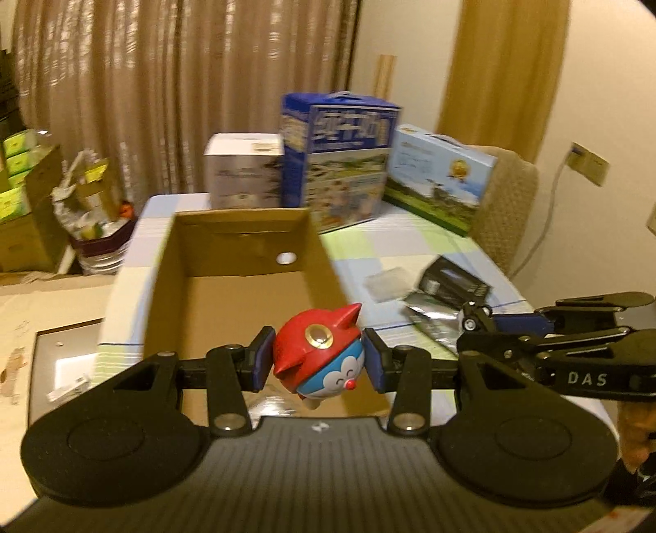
If you measured straight from the crumpled silver foil pouch at pixel (433, 318) to point (132, 358) with a ruler, what would you get in centimeters?
=> 45.4 centimetres.
If you measured straight from point (367, 242) to the checked tablecloth at pixel (369, 250) with a ruler, what would you get in centimeters?
=> 2.8 centimetres.
If you measured straight from the open brown cardboard box at pixel (242, 287) to the black rectangular carton at pixel (453, 281) with a ruler, what would you get in centimeters?
=> 36.8 centimetres.
If you measured straight from point (206, 74) to point (247, 382) with a ruler, what would you get in centimeters?
=> 155.2 centimetres.
If you measured straight from point (194, 199) to point (378, 160) with a ruler, what would you get in centimeters?
=> 44.2 centimetres.
Could you estimate how far the crumpled silver foil pouch at pixel (433, 318) is from the camera in centimeters?
=> 45.3 centimetres.
